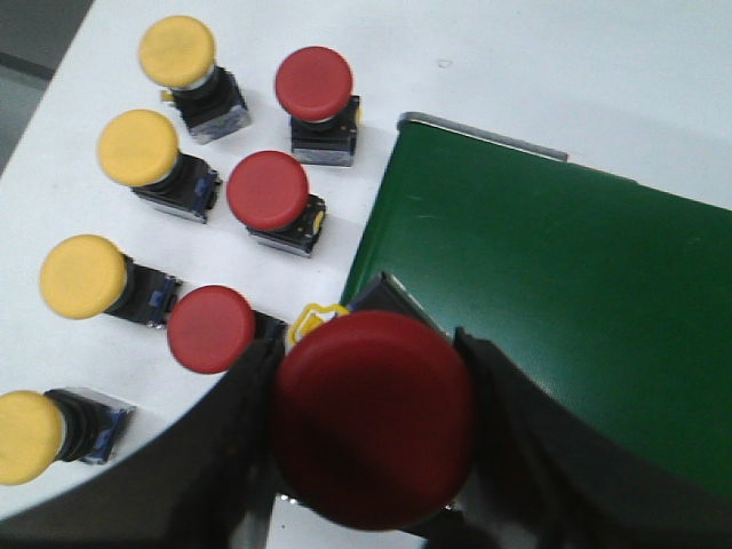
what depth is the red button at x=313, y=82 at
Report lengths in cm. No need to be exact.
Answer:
27
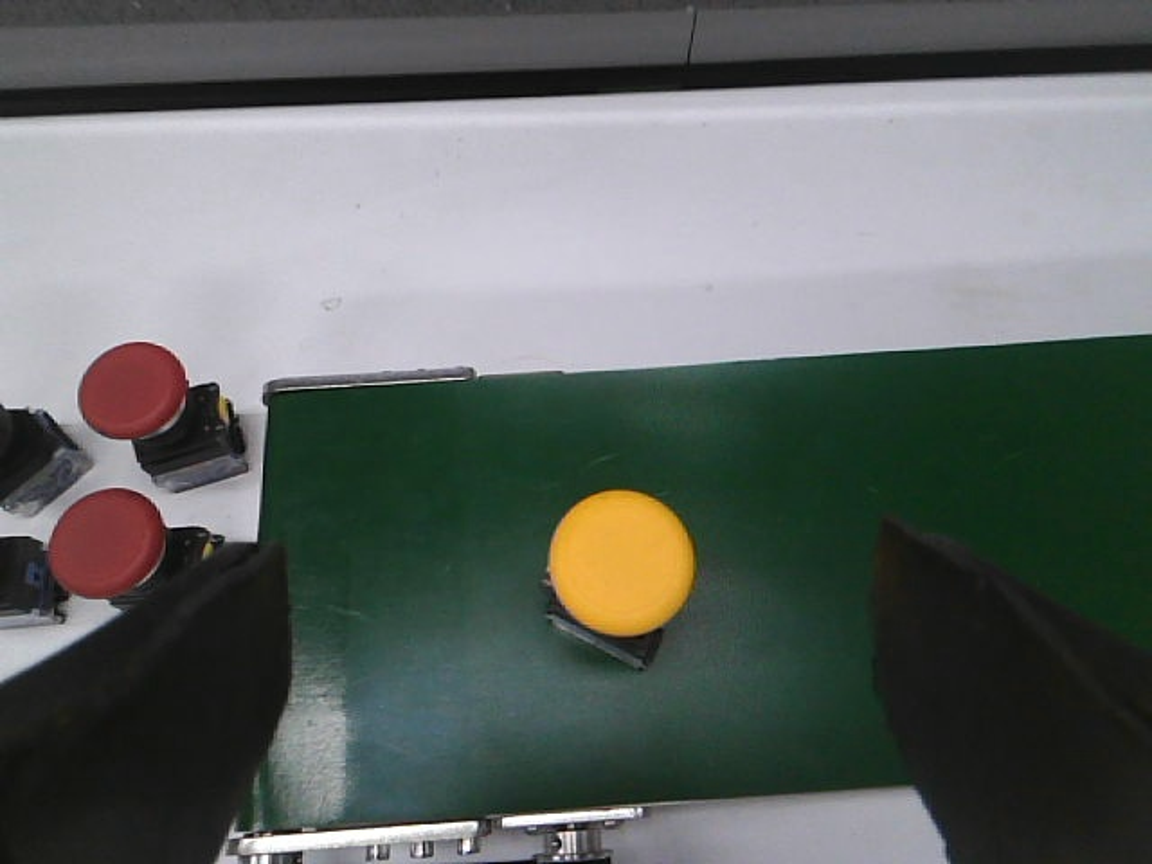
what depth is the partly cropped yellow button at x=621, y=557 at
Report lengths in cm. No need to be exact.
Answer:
23
